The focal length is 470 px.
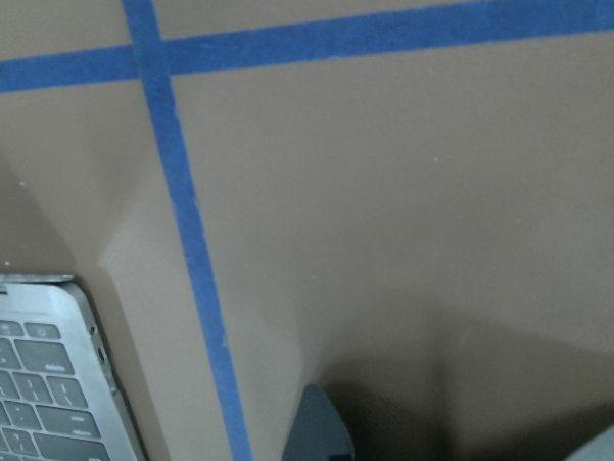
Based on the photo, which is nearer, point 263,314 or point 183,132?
point 183,132

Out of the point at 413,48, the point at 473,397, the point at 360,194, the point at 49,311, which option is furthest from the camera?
the point at 49,311

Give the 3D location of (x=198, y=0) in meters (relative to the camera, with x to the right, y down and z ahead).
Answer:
(-0.030, -0.064, 0.130)

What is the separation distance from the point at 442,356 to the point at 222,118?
10.6cm

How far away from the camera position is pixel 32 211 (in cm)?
18.1

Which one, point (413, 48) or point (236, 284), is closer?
point (413, 48)

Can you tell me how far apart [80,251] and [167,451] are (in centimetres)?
10.6

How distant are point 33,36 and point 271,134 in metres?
0.083

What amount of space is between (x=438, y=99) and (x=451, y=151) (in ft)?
0.048

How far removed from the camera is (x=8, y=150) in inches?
6.74

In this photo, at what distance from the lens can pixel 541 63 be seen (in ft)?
0.375

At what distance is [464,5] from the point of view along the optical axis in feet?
0.373

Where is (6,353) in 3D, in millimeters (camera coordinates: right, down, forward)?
(-132, 54, 208)

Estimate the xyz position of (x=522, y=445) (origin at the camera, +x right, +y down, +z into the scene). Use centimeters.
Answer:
(7.6, 7.6, 16.6)

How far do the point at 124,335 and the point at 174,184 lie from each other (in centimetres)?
7.7

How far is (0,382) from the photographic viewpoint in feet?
0.720

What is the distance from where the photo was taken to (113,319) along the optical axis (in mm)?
194

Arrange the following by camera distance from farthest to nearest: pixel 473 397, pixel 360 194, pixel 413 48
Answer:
pixel 473 397
pixel 360 194
pixel 413 48

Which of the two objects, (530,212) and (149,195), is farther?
(149,195)

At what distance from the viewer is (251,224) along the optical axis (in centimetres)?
15.7

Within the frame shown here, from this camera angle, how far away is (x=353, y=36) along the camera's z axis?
123mm

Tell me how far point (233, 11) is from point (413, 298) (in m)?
0.101

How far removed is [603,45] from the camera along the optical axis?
4.30 inches
